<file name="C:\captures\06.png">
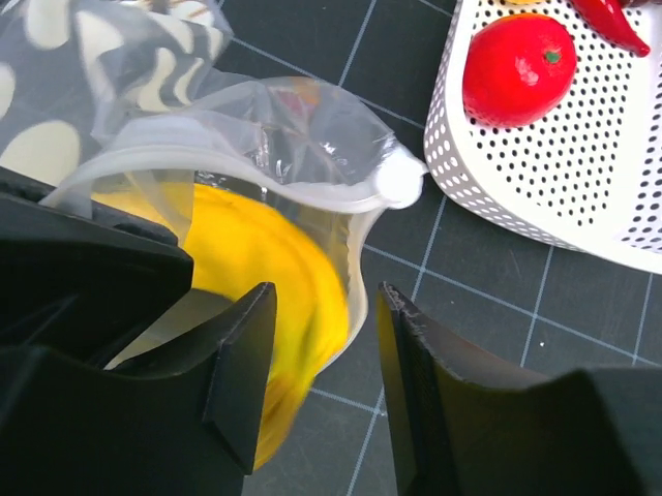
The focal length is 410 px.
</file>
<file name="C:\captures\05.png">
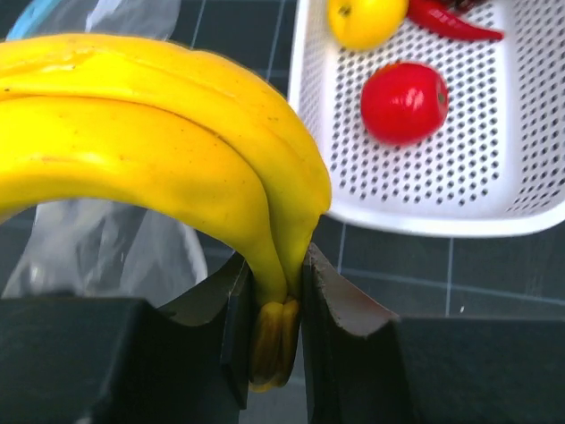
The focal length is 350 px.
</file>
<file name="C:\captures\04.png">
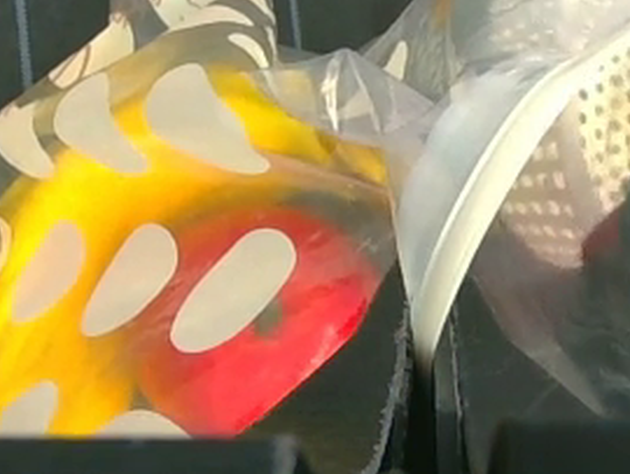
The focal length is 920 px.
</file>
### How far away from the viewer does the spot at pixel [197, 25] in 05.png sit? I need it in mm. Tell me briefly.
Maybe 440 millimetres.

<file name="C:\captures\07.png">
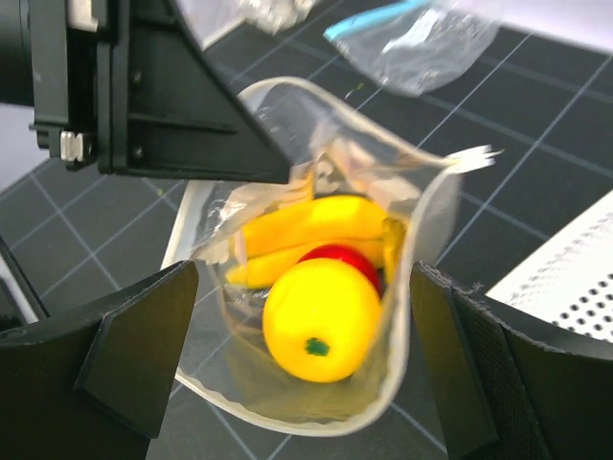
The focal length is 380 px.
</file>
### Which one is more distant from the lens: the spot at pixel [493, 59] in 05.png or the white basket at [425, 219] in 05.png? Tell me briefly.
The spot at pixel [493, 59] in 05.png, it's more distant.

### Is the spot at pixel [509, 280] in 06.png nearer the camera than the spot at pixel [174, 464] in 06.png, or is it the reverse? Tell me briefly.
The nearer one is the spot at pixel [174, 464] in 06.png.

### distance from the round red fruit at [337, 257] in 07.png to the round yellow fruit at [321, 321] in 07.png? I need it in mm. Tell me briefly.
I'd say 67 millimetres.

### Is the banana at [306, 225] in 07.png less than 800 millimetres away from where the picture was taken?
Yes.

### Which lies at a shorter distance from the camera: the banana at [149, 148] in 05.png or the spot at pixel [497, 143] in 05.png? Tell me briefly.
That's the banana at [149, 148] in 05.png.

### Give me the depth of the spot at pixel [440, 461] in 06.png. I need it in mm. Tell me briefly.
I'd say 69 millimetres.

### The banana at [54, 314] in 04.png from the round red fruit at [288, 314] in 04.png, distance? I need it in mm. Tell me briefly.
62 millimetres or so.

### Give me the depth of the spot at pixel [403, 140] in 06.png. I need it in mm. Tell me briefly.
Estimated at 316 millimetres.

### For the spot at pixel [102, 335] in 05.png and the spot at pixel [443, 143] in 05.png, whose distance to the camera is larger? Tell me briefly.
The spot at pixel [443, 143] in 05.png.

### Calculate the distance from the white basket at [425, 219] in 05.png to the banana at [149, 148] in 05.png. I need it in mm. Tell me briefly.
roughly 231 millimetres

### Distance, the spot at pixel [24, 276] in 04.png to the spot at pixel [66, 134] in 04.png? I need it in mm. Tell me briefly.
About 43 millimetres apart.

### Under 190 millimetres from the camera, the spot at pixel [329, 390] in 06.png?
No.

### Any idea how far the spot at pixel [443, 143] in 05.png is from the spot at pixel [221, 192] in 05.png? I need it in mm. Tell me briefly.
Looks like 330 millimetres.

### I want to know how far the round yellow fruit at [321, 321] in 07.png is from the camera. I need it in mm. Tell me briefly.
Estimated at 237 millimetres.

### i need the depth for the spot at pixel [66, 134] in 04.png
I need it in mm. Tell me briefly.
Its depth is about 278 millimetres.

